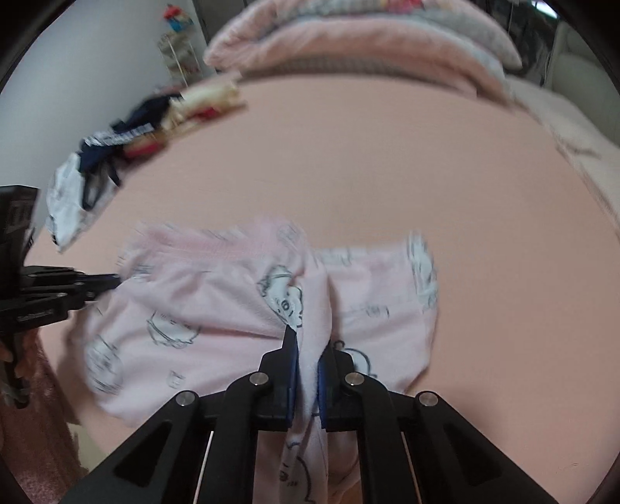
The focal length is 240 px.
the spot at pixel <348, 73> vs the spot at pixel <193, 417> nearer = The spot at pixel <193, 417>
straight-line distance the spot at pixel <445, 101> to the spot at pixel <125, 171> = 0.675 metres
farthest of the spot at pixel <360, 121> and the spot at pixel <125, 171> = The spot at pixel <125, 171>
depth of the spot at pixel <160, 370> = 0.124 metres
